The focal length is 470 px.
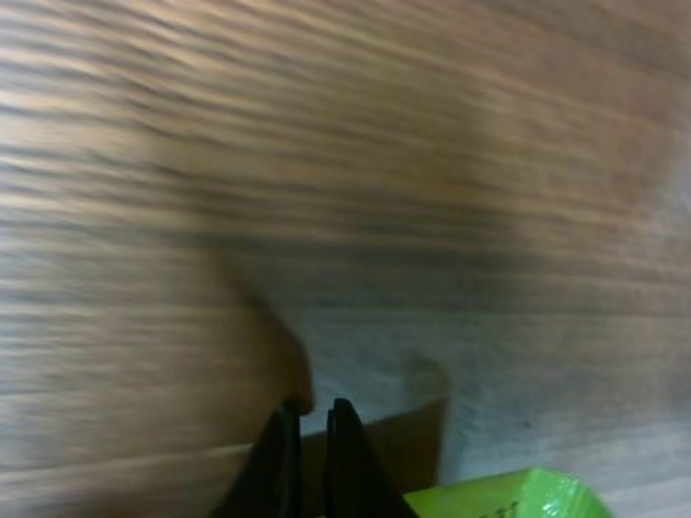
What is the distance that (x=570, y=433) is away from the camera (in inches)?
5.81

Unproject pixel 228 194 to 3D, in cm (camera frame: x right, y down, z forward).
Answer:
(-2.1, -1.2, 8.4)

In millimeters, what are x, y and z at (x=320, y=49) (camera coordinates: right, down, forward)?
(-5, -39, 86)

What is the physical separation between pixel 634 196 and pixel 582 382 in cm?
5.6

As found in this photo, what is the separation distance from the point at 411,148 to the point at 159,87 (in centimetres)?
5.1

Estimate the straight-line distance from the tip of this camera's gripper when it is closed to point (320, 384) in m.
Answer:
0.01

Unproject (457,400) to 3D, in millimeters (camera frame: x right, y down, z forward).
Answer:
(28, 37, 122)

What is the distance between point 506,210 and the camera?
0.12 meters

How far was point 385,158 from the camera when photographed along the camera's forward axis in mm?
97

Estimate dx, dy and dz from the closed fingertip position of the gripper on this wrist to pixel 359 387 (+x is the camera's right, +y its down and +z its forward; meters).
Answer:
(0.010, -0.005, 0.012)

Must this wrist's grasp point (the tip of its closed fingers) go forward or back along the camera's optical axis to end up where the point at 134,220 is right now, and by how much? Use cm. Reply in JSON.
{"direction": "back", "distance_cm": 1.7}

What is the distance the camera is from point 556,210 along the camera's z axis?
0.12 metres

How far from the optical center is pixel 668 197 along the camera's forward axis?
14.3 centimetres

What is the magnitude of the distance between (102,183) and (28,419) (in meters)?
0.04

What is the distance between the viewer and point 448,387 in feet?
0.39

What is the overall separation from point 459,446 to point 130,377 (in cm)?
8.7

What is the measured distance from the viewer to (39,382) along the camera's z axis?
76 millimetres

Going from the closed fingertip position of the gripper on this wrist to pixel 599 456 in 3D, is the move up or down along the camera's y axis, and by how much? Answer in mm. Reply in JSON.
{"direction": "down", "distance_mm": 31}

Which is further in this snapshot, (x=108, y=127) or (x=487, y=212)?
(x=487, y=212)

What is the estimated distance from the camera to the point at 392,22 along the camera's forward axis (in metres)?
0.09

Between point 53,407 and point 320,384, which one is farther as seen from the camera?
point 320,384

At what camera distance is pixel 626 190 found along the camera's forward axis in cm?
13.4

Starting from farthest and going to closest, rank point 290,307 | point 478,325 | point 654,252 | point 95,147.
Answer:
point 654,252, point 478,325, point 290,307, point 95,147

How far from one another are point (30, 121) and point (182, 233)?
1.12 inches

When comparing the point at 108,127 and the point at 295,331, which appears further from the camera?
the point at 295,331

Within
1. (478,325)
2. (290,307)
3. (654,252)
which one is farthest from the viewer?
(654,252)
